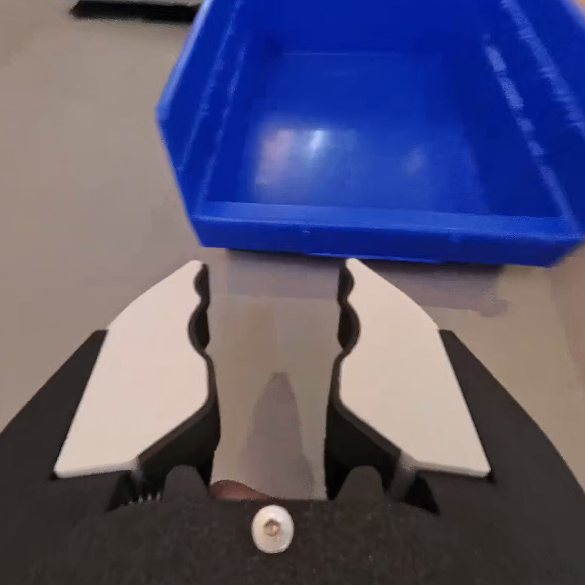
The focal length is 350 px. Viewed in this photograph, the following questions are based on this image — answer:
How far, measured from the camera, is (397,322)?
96mm

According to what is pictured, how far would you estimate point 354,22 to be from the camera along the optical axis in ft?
1.130

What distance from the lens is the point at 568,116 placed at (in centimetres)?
19.2

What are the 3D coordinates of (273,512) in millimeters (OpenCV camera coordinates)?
(-3, 33, 51)

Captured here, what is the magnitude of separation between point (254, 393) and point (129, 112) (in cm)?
28.8

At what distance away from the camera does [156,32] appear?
1.295 ft

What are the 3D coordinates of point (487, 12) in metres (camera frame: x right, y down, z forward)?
(0.156, -0.224, 0.284)

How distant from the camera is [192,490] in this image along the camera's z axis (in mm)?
56

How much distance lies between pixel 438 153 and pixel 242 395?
0.243 m

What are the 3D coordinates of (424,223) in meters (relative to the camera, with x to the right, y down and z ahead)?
(0.068, -0.036, 0.184)

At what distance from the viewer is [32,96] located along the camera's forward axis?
328mm

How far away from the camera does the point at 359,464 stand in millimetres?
72

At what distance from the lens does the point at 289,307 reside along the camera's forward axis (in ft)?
0.701

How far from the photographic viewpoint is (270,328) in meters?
0.206
